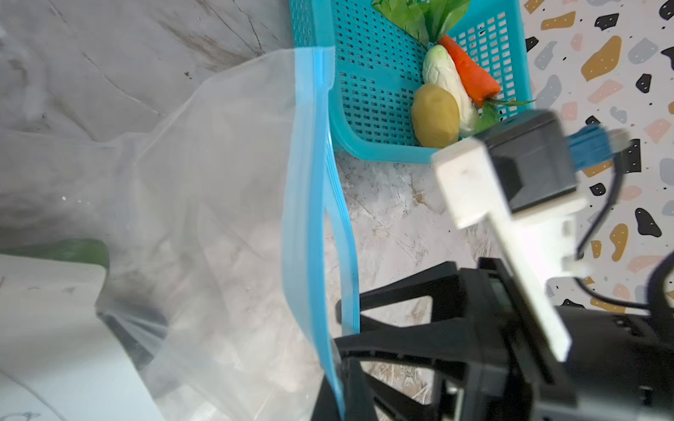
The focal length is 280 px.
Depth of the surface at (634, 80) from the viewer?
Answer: roughly 45.6 centimetres
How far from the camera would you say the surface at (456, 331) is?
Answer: roughly 12.6 centimetres
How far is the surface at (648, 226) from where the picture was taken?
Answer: roughly 47.8 centimetres
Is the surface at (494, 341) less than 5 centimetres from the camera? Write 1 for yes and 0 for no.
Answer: 0
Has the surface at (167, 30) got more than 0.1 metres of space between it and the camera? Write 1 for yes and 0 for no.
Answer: 1
